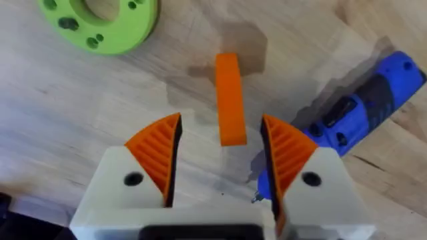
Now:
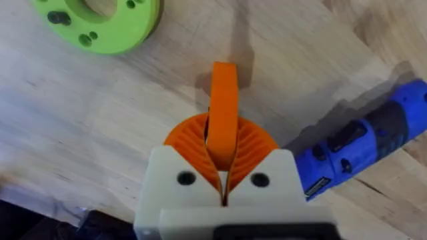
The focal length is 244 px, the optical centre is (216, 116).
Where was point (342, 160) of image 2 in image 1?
[337, 134]
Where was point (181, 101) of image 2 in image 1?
[183, 95]
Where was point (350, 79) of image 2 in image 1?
[337, 59]
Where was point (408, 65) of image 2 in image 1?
[387, 40]
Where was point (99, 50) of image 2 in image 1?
[105, 51]
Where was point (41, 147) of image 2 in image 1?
[52, 154]
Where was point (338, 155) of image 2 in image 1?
[333, 130]
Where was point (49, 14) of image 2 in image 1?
[59, 20]
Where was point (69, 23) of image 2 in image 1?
[76, 28]
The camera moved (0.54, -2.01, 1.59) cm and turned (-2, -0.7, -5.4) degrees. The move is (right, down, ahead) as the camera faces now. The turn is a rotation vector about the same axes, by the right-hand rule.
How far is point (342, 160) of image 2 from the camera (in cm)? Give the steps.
Match in image 1: (337, 134)
Lens distortion: small
With the camera's turn undone = (337, 134) rotated by (2, 0.7, 5.4) degrees = (339, 137)
Shift in y = 137 − 160 = -23 px
Pixels from centre = 137 − 116 = 21 px
Depth = (focal length × move down − pixels from centre × move ahead) ÷ shift = (244 × (-2.01) − 21 × 1.59) ÷ (-23) = (-490.44 − 33.39) ÷ (-23) = -523.83 ÷ (-23) = 22.8 cm
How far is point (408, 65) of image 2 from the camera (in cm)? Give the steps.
Match in image 1: (387, 40)
Lens distortion: small
With the camera's turn undone = (387, 40) rotated by (2, 0.7, 5.4) degrees = (400, 47)
Shift in y = 47 − 65 = -18 px
Pixels from centre = 47 − 116 = -69 px
Depth = (focal length × move down − pixels from centre × move ahead) ÷ shift = (244 × (-2.01) − (-69) × 1.59) ÷ (-18) = (-490.44 − (-109.71)) ÷ (-18) = -380.73 ÷ (-18) = 21.2 cm
